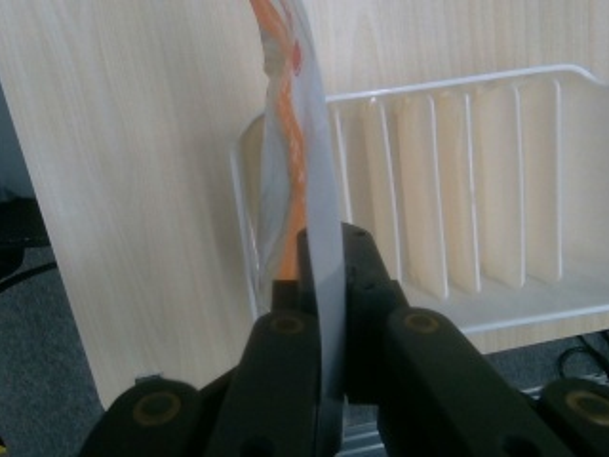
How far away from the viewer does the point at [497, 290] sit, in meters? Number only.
0.274

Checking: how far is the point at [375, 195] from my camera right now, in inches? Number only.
11.9

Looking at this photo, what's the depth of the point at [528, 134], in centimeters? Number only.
25.9

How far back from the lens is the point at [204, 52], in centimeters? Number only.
28.7

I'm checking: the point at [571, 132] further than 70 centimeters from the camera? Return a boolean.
false

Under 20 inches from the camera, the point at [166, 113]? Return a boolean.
true

